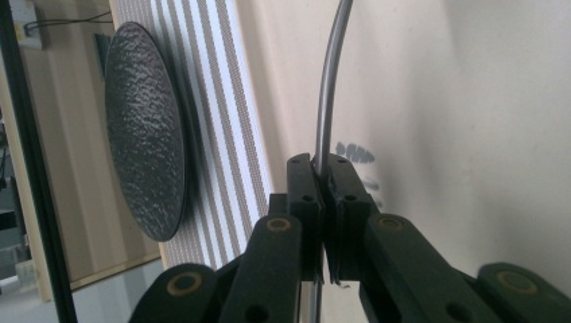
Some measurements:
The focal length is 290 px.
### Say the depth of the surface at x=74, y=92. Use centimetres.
From where the picture was taken, the surface at x=74, y=92 is about 117.3 cm away.

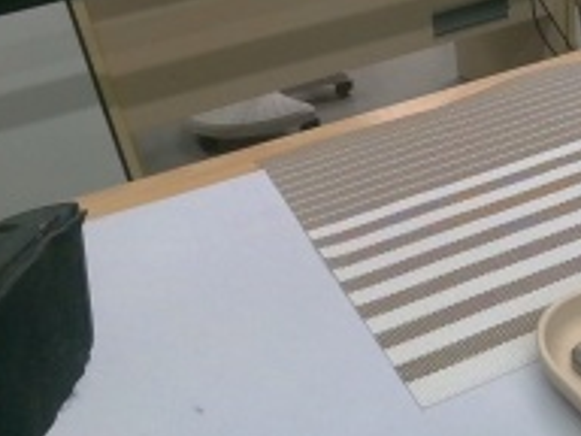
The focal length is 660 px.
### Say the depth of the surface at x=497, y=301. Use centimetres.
From where the picture was taken, the surface at x=497, y=301 is about 29.5 cm away.

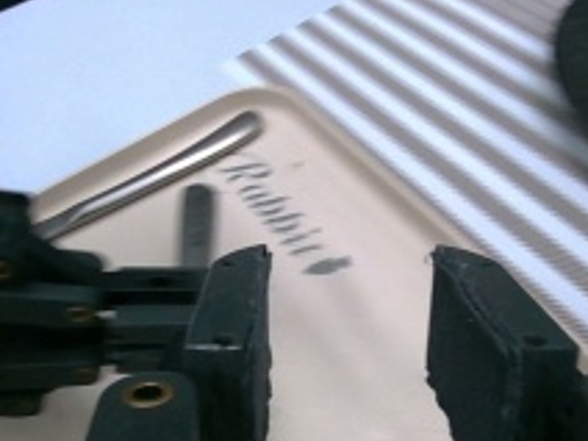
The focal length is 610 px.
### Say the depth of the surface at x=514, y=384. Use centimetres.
From where the picture was taken, the surface at x=514, y=384 is about 7.2 cm away.

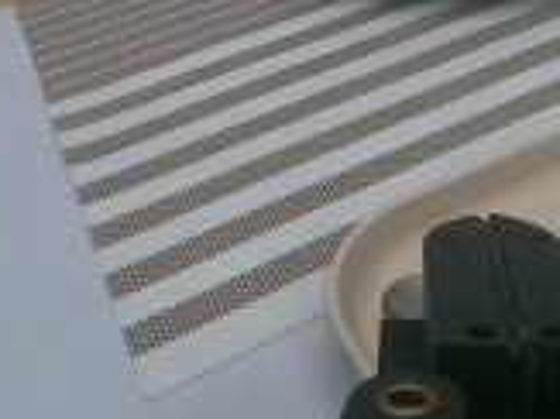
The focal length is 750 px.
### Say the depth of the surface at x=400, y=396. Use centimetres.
From where the picture was taken, the surface at x=400, y=396 is about 7.2 cm away.

